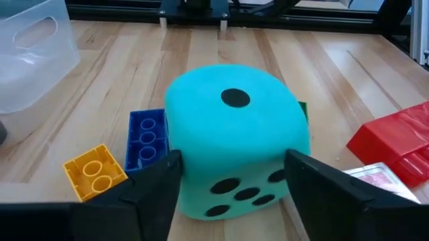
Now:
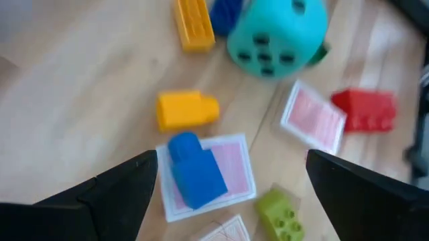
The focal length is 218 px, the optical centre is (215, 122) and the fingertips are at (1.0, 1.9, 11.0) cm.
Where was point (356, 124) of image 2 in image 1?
[418, 165]
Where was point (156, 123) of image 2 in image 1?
out of view
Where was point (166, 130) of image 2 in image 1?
out of view
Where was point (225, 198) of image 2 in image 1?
out of view
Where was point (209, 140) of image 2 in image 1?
out of view
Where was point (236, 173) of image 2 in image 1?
out of view
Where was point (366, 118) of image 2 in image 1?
[421, 146]
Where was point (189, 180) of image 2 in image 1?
out of view
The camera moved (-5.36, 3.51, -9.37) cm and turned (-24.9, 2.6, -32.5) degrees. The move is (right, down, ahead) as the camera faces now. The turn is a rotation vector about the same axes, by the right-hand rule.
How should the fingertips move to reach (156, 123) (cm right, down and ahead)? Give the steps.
Same point in image 1: out of view, so can't triangulate
Depth by eye ≈ 21.0 cm
Right of the camera = (x - centre x) × depth / focal length = (156 - 215) × 21.0 / 218 = -5.7 cm
Down from the camera = (y - centre y) × depth / focal length = (123 - 122) × 21.0 / 218 = 0.1 cm
Offset = (right, down, depth) - fingertips = (-5.7, 0.1, 21.0) - (1.0, 1.9, 11.0) = (-6.7, -1.8, 10.0) cm
Would closing now pinch that exact spot? no
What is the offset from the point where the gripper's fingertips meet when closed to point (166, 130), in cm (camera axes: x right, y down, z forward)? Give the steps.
Same point in image 1: out of view, so can't triangulate
Depth by eye ≈ 20.0 cm
Right of the camera = (x - centre x) × depth / focal length = (166 - 215) × 20.0 / 218 = -4.5 cm
Down from the camera = (y - centre y) × depth / focal length = (130 - 122) × 20.0 / 218 = 0.7 cm
Offset = (right, down, depth) - fingertips = (-4.5, 0.7, 20.0) - (1.0, 1.9, 11.0) = (-5.5, -1.2, 9.0) cm
Would closing now pinch that exact spot? no
